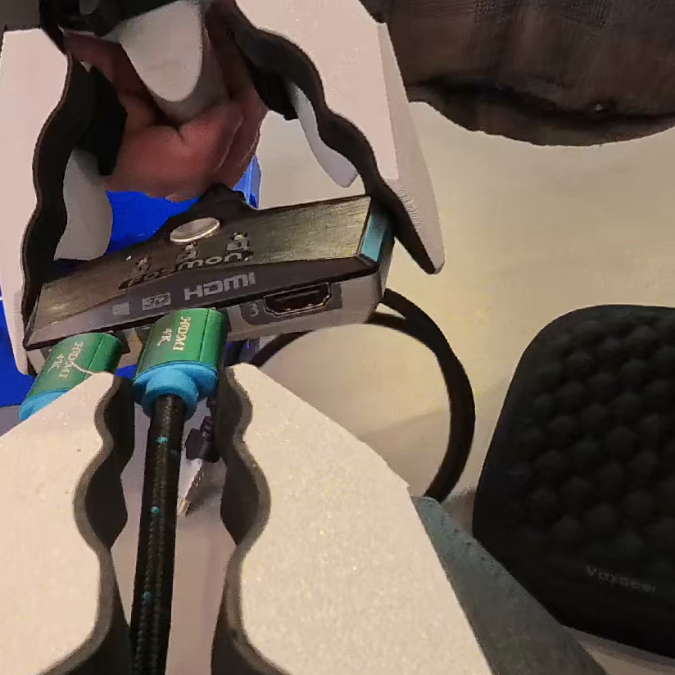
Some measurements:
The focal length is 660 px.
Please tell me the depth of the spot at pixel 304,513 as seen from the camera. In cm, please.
8.9 cm
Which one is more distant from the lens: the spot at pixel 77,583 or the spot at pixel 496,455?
the spot at pixel 496,455
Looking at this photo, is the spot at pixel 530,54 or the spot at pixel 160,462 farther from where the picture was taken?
the spot at pixel 530,54
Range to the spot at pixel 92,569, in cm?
7.3 cm
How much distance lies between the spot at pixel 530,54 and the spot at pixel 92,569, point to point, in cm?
28.9 cm
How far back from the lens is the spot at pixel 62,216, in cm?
19.5 cm
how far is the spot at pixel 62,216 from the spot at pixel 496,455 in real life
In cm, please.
23.5 cm
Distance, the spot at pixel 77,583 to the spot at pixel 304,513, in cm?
3.2 cm
